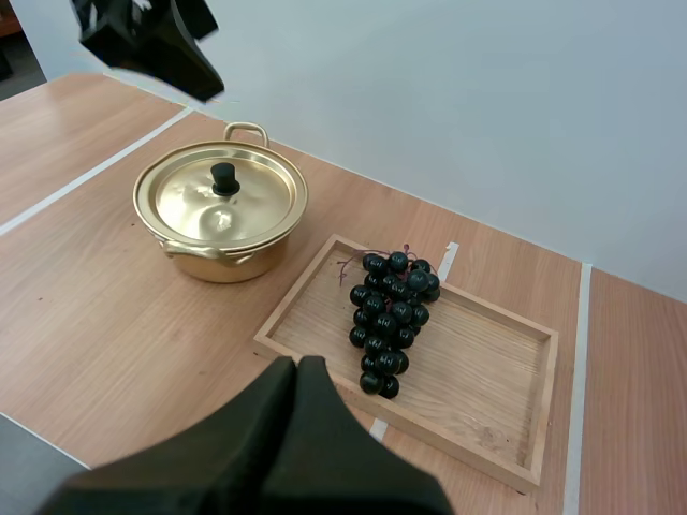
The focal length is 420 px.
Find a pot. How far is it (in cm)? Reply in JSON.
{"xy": [220, 251], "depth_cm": 36.8}
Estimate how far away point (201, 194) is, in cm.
41.1
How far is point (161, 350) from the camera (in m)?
0.378
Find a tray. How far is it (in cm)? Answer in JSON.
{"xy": [484, 366], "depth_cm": 40.1}
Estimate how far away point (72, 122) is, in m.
0.588
